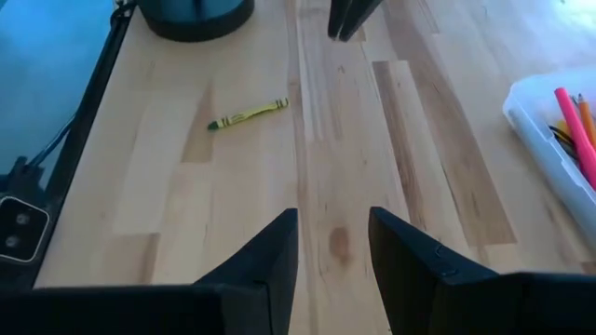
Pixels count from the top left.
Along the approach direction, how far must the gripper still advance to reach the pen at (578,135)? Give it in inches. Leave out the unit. 7.2
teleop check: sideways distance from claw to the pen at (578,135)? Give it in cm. right by 25.2
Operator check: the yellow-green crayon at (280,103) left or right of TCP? left
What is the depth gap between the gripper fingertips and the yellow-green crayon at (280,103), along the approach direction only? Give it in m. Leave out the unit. 0.241
